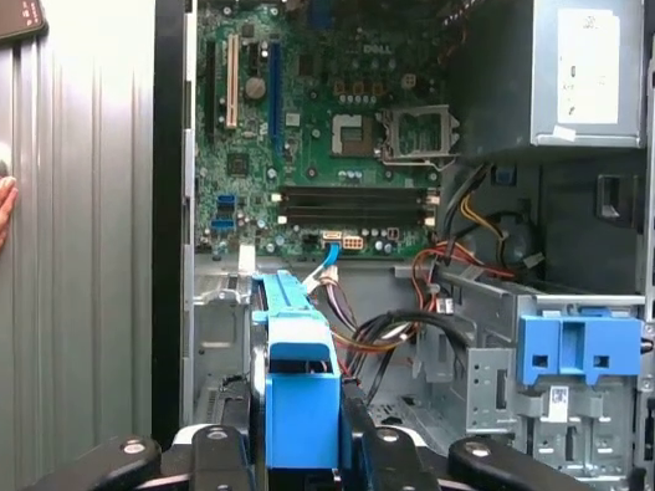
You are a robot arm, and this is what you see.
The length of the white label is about 0.08 m.
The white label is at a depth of 0.34 m.
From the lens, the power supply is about 0.38 m away.
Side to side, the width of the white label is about 0.04 m.
